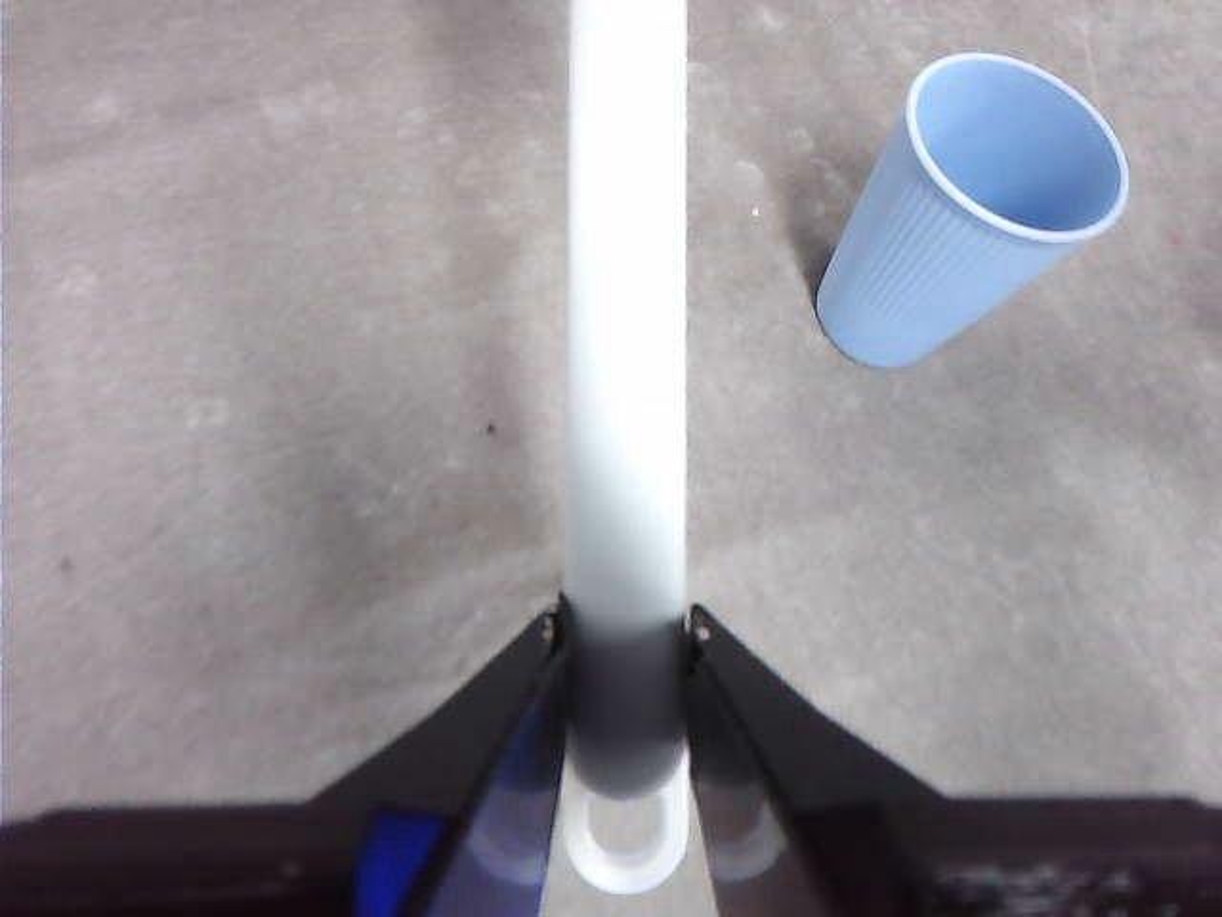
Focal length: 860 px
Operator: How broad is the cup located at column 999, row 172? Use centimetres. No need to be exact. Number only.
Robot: 7
